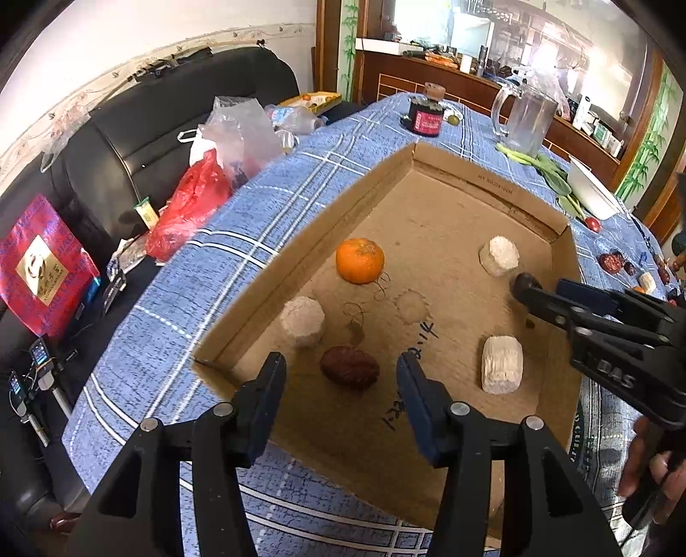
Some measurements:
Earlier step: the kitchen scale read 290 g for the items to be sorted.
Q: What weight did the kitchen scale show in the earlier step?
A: The kitchen scale showed 290 g.
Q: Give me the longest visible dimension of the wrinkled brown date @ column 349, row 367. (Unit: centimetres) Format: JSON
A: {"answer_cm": 3.3}
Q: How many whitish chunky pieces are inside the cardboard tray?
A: Three
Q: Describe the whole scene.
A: A shallow cardboard tray holding an orange fruit, a wrinkled brown item and some whitish pieces sits on a table with a blue patterned cloth. A black sofa with plastic bags on it is to the left, and a mirror is behind the table. Black gripper jaws reach in from the bottom of the view.
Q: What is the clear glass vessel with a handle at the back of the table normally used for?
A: Holding drinks
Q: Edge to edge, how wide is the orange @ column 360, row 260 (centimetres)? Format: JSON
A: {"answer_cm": 3.2}
